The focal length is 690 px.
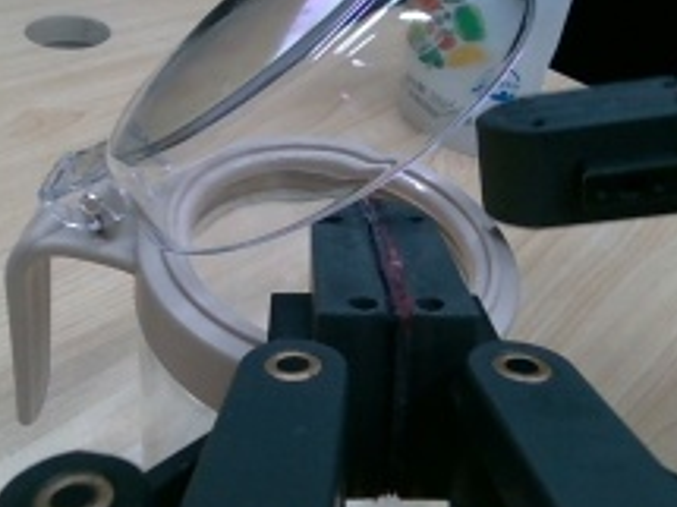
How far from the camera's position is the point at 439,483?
0.084 m

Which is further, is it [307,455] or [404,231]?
[404,231]

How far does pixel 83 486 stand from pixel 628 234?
12.56 inches

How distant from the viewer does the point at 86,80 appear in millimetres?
357

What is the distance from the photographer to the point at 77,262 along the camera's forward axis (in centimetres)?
25.3

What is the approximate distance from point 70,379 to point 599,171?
6.59 inches

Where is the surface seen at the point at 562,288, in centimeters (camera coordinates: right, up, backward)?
(9.3, -1.4, -29.4)

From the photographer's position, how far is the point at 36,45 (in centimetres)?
37.8

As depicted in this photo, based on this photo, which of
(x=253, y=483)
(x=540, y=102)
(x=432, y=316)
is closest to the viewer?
(x=253, y=483)

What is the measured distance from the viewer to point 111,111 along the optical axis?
0.338 meters

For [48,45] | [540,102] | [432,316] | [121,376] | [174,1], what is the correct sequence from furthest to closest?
[174,1], [48,45], [121,376], [540,102], [432,316]

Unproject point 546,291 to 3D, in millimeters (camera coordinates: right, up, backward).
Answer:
(86, -15, -290)

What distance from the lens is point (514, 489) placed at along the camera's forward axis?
0.061m

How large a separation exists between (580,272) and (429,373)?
0.242m

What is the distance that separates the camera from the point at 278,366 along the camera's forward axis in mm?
74

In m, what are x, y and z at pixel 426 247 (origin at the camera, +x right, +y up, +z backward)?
(0.013, 0.001, -0.101)

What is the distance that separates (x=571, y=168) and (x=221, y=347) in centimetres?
7.6

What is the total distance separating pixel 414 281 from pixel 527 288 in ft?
0.695

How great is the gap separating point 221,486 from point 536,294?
0.816 feet

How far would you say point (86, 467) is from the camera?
0.059 metres

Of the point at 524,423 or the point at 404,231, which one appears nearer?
the point at 524,423

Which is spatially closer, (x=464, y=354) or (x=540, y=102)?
(x=464, y=354)

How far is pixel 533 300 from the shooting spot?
284 mm
